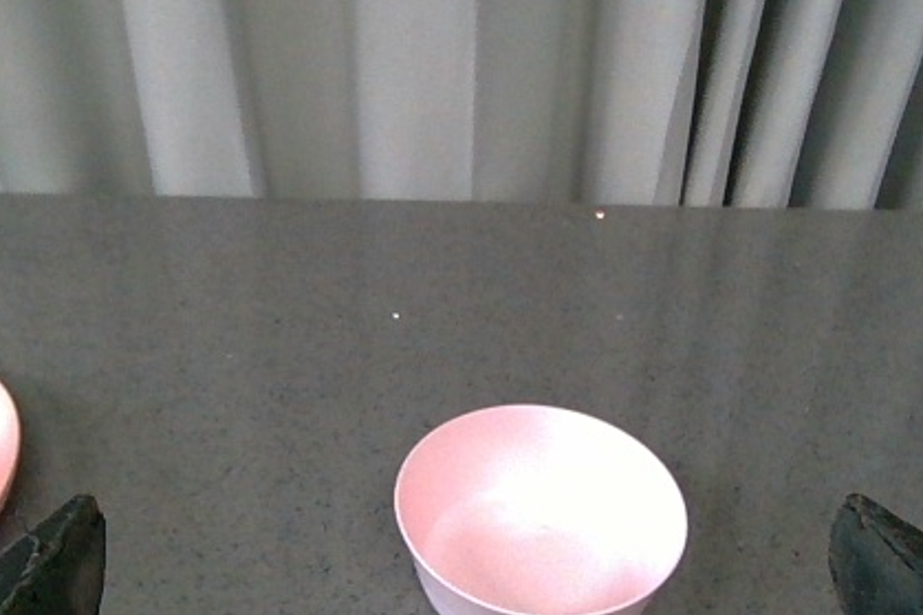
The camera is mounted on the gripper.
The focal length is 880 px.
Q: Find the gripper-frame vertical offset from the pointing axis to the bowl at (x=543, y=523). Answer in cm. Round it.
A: down 23 centimetres
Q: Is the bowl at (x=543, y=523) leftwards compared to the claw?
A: no
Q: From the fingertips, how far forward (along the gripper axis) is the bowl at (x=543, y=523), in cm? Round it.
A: 25 centimetres
